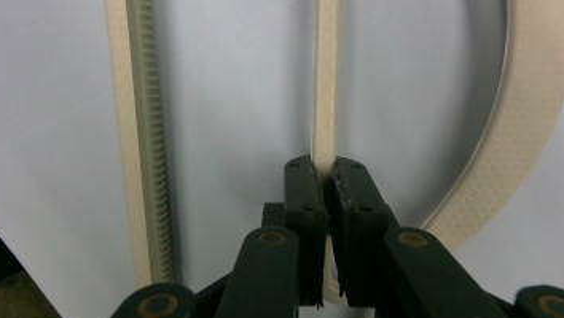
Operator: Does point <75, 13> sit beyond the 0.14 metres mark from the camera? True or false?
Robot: False.
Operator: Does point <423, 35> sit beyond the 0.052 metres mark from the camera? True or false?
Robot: True.
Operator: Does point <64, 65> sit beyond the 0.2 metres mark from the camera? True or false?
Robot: False.
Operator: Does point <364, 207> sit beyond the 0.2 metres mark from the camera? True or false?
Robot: False.
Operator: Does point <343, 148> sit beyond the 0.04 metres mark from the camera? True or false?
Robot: True.
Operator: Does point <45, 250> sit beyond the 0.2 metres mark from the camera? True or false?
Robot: False.
